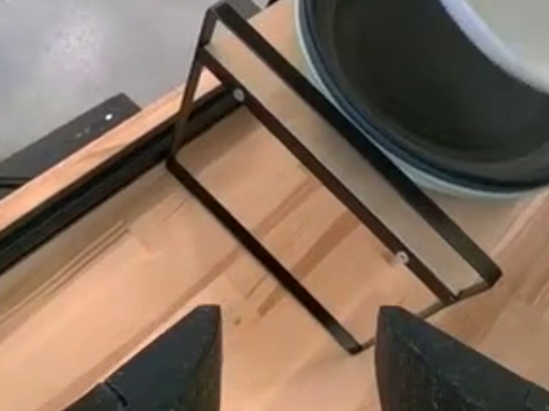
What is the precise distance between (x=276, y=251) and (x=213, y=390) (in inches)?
15.39

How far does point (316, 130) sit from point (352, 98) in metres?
0.032

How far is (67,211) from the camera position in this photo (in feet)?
1.404

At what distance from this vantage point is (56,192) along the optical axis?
1.401 ft

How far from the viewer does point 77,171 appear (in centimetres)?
44.5

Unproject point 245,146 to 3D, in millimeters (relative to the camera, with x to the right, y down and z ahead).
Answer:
(-25, -49, 517)

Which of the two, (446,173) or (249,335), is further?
(249,335)

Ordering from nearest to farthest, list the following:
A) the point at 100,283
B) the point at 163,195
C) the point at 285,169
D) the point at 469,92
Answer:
the point at 469,92 → the point at 100,283 → the point at 163,195 → the point at 285,169

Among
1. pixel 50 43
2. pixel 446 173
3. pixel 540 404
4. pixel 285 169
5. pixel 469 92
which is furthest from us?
pixel 50 43

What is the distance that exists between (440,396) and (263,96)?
0.287m

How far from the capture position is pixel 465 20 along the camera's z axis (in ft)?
0.813

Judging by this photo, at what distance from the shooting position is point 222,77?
1.176 feet

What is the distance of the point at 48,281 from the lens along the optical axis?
416mm

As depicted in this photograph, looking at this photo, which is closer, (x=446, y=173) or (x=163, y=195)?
(x=446, y=173)

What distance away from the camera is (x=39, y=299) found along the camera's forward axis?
409mm

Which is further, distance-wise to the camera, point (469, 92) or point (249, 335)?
point (249, 335)

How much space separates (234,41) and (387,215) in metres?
0.128

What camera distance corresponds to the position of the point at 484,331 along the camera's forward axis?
1.654ft

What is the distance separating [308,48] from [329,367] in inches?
9.21

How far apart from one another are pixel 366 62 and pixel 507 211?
0.908 ft

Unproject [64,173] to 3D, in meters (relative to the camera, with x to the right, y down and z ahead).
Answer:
(-0.153, -0.023, 0.444)

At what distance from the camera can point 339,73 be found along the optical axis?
1.082 ft

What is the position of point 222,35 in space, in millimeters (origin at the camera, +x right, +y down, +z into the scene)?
(-29, -95, 349)
